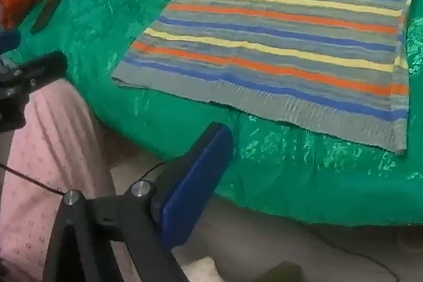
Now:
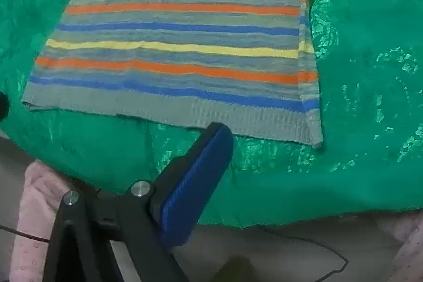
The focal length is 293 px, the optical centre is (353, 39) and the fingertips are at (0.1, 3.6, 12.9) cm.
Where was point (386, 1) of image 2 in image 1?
out of view
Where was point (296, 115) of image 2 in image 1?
[384, 123]
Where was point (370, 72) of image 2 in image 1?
out of view
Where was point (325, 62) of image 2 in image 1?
[417, 78]
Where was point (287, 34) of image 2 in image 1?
[384, 50]
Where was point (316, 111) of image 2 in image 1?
[404, 121]
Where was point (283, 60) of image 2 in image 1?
[378, 73]
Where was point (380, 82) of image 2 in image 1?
out of view
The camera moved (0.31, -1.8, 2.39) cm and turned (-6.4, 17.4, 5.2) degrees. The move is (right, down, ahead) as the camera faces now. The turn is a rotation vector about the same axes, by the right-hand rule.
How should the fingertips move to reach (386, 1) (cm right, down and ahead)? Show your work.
In image 1: out of view, so can't triangulate
Depth by eye ≈ 33.6 cm
Right of the camera = (x - centre x) * depth / focal length = (386 - 353) * 33.6 / 293 = 3.8 cm
Down from the camera = (y - centre y) * depth / focal length = (1 - 39) * 33.6 / 293 = -4.4 cm
From the fingertips = (right, down, depth) - fingertips = (3.8, -4.4, 33.6) - (0.1, 3.6, 12.9) = (3.7, -8.0, 20.7) cm
Between the fingers? no
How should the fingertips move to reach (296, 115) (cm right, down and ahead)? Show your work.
In image 1: (384, 123)
Lens distortion: small
Corrected for the turn = (384, 123) rotated by (6.4, -17.4, -5.2) degrees = (301, 90)
Disparity in y = 90 - 115 = -25 px
Pixels from centre = 90 - 39 = 51 px
Depth = (focal length * move down - pixels from centre * move ahead) / disparity = (293 * (-1.8) - 51 * 2.39) / (-25) = (-527.4 - 121.89) / (-25) = -649.29 / (-25) = 26.0 cm
Right of the camera ≈ -5.2 cm
Down from the camera ≈ 7.0 cm
From the fingertips = (right, down, depth) - fingertips = (-5.2, 7.0, 26.0) - (0.1, 3.6, 12.9) = (-5.3, 3.4, 13.1) cm
Between the fingers? no
